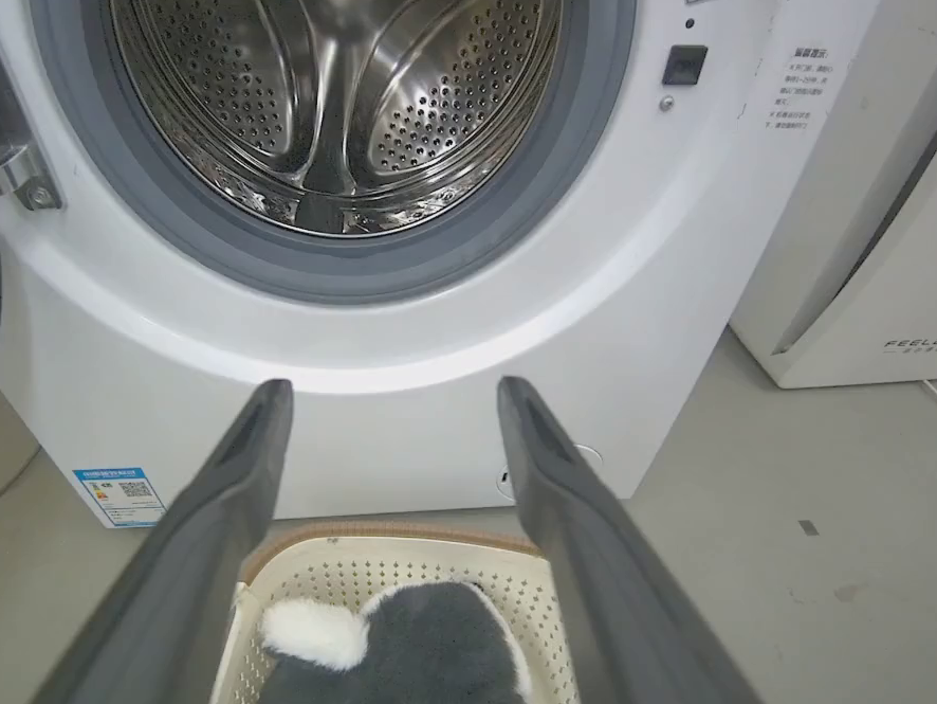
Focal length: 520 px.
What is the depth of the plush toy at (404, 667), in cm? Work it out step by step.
Real size ≈ 20.2 cm
Opposite edges: (272, 667), (528, 667)
Apparent size = 528 - 272 = 256 px
Distance = focal length * real size / apparent size = 520 * 20.2 / 256 = 41.0 cm
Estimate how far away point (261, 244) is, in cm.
41.2
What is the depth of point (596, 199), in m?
0.363
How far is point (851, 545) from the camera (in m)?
0.586
